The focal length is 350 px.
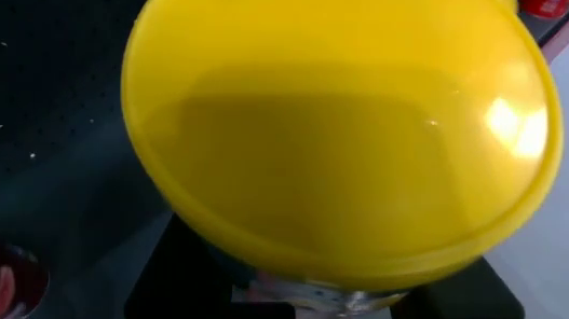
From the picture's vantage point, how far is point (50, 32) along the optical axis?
33.2cm

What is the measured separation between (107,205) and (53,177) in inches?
3.23

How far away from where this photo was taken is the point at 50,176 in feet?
1.260

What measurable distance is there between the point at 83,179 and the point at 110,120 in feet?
0.278

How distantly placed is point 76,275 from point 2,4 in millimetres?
249

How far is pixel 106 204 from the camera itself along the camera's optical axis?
1.184ft

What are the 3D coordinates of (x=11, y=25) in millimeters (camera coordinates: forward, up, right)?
(308, 122, -248)

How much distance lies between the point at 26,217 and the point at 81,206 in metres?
0.056

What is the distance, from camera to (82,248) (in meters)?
0.334

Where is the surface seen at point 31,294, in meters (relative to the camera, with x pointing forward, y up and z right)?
(0.295, -0.116, -0.216)

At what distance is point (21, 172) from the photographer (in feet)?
1.263

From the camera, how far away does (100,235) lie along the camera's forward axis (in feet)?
1.121

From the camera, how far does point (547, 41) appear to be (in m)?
0.481

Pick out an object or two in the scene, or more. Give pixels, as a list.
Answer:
- chip can (307,303)

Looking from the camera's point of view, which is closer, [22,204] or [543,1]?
[22,204]

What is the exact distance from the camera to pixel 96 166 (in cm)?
38.9

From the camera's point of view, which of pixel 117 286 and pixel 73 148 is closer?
pixel 117 286
